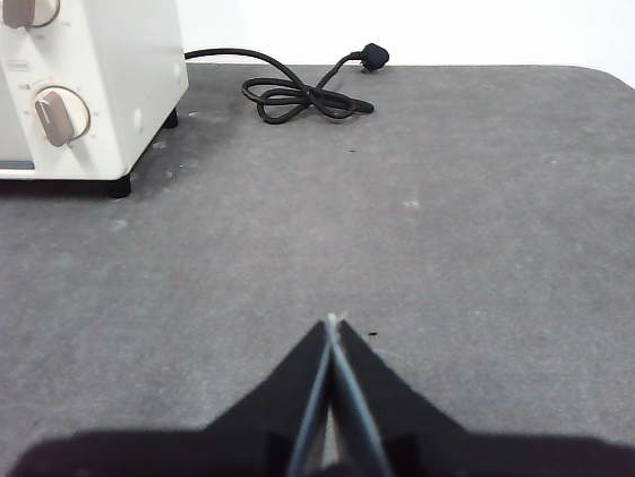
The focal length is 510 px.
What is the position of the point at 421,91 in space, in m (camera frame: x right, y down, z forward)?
(0.131, -0.186, 0.639)

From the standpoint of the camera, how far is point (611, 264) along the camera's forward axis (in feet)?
1.126

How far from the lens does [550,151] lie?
1.618ft

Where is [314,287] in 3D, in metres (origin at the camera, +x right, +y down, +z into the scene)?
(-0.002, 0.031, 0.324)

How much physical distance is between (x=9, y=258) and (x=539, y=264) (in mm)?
355

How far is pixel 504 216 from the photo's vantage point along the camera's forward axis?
15.47 inches

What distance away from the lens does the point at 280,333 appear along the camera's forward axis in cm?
29.1

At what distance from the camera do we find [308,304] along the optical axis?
311 mm

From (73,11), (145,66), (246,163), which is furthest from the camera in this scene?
(246,163)

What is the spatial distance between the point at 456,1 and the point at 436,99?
165mm

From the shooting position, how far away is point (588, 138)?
51.7 cm

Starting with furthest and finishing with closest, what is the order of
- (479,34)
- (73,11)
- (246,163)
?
1. (479,34)
2. (246,163)
3. (73,11)

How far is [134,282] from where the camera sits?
0.328 meters

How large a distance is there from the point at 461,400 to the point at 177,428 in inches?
5.41

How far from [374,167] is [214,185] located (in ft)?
0.471

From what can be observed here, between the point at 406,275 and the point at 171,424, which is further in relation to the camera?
the point at 406,275

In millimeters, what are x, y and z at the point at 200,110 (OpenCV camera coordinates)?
(-131, -144, 577)

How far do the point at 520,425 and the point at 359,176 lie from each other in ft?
0.852

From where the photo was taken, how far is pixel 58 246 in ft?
1.178

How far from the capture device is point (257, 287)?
324 mm

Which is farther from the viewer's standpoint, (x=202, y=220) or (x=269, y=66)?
(x=269, y=66)

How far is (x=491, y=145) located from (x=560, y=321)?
250 mm
